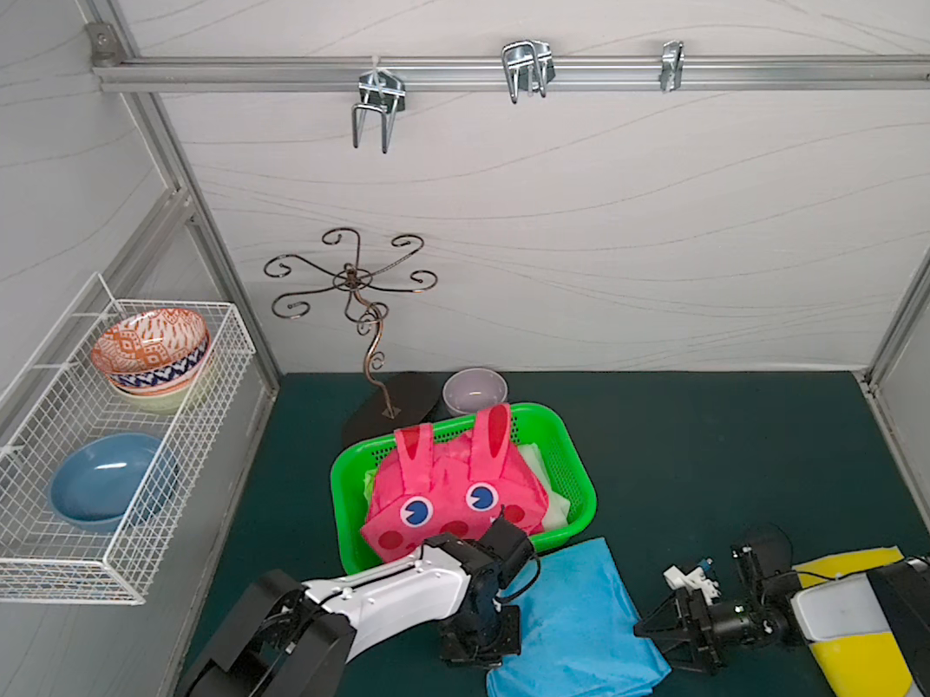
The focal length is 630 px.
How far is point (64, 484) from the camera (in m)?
0.66
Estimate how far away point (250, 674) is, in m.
0.47
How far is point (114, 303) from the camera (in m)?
0.77
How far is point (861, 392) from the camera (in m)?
1.23
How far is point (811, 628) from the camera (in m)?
0.70
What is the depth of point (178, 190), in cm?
92.9
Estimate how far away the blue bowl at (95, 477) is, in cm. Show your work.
Actual size ≈ 9.9 cm
Edges: (74, 523), (116, 431)
Size in the image = √((116 − 74)² + (523 − 431)²) = 101 px
Depth = focal length × actual size ÷ size in the image = 630 × 9.9 ÷ 101 = 61.8 cm
